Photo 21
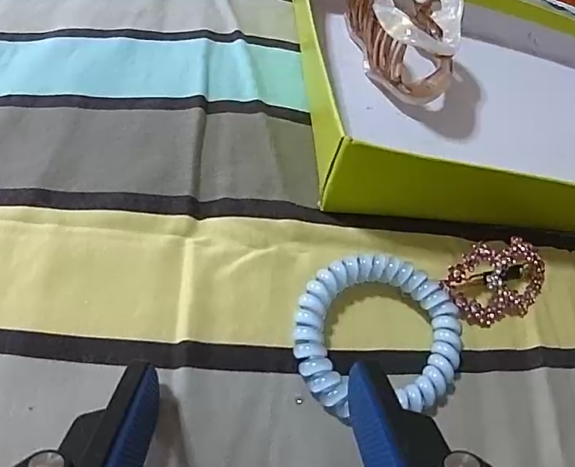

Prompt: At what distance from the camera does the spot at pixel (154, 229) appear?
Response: 15.1 cm

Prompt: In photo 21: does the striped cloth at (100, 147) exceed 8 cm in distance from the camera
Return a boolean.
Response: true

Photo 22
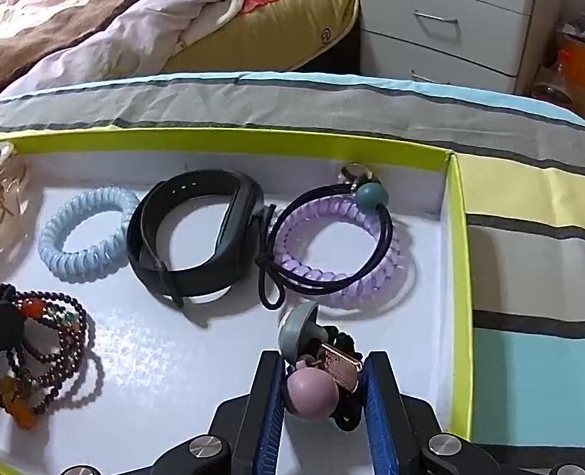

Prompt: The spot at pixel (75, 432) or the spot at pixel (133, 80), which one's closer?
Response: the spot at pixel (75, 432)

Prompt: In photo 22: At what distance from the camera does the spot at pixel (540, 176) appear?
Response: 19.3 cm

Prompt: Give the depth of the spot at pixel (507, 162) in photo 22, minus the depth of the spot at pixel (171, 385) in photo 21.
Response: 7.7 cm

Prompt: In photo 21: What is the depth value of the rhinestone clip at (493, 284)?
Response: 15.4 cm

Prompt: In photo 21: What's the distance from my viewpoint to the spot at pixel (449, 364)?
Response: 13.6 cm

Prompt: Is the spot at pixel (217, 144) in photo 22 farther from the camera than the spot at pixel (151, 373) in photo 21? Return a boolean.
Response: true

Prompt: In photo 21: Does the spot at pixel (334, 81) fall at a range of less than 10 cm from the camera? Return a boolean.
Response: false

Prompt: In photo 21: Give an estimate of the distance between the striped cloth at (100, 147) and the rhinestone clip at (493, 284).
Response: 14.8 cm

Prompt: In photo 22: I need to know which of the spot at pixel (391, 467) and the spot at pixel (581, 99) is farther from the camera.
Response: the spot at pixel (581, 99)

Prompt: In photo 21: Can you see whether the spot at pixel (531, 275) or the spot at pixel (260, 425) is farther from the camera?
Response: the spot at pixel (531, 275)

